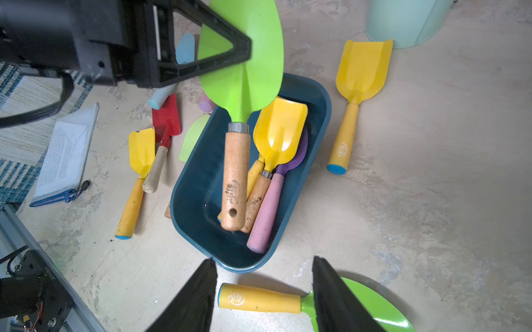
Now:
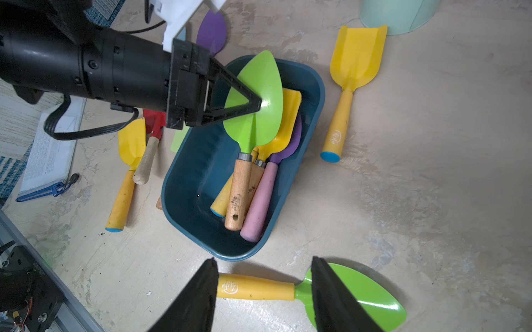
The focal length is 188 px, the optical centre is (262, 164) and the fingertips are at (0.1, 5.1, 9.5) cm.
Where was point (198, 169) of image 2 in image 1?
[205, 178]
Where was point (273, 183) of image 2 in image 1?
[279, 194]
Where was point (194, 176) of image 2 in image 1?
[201, 185]
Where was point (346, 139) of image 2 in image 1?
[352, 151]
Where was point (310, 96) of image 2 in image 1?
[316, 108]
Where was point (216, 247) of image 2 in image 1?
[223, 258]
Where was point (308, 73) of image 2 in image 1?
[314, 85]
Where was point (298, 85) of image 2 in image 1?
[305, 98]
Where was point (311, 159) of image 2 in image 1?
[317, 171]
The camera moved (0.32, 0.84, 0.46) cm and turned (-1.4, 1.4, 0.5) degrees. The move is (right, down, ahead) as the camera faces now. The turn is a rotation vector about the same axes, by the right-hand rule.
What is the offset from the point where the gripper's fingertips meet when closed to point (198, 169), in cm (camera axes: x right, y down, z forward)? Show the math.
Match in image 1: (205, 178)
Lens distortion: small
Without the rotation = (205, 178) rotated by (1.4, -1.4, -0.5) degrees = (200, 174)
Disparity in y = 174 - 169 = 5 px, too small to triangulate
Depth by eye: about 30.1 cm
Right of the camera = (x - centre x) * depth / focal length = (198 - 262) * 30.1 / 188 = -10.2 cm
Down from the camera = (y - centre y) * depth / focal length = (169 - 164) * 30.1 / 188 = 0.8 cm
From the fingertips = (right, down, depth) - fingertips = (-10.2, 0.8, 30.1) - (0.1, 5.1, 9.5) = (-10.3, -4.3, 20.6) cm
Between the fingers? no
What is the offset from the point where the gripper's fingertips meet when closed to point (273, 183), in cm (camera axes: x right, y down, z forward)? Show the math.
Match in image 1: (279, 194)
Lens distortion: small
Without the rotation = (279, 194) rotated by (1.4, -1.4, -0.5) degrees = (275, 189)
Disparity in y = 189 - 183 = 6 px, too small to triangulate
Depth by eye: about 26.2 cm
Right of the camera: about 1.6 cm
Down from the camera: about 2.5 cm
From the fingertips = (right, down, depth) - fingertips = (1.6, 2.5, 26.2) - (0.1, 5.1, 9.5) = (1.5, -2.6, 16.7) cm
Between the fingers? no
